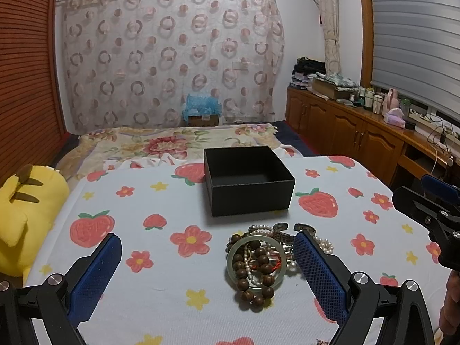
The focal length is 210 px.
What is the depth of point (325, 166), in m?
0.45
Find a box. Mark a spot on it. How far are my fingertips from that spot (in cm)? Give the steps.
Where the fingertips would meet: at (207, 229), depth ≈ 13.1 cm
Box: at (201, 120), depth ≈ 197.1 cm
Ahead = object depth - fingertip depth = 197.1 - 13.1 = 184.0 cm
Right of the fingertips ≈ -6.3 cm
Down from the fingertips ≈ -54.3 cm
Straight-line distance = √(ahead² + right² + down²) = √(184.0² + (-6.3)² + (-54.3)²) = 191.9 cm
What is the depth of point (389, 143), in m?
0.99
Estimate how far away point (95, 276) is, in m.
0.08
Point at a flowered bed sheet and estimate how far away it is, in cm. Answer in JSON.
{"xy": [116, 143], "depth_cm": 123.6}
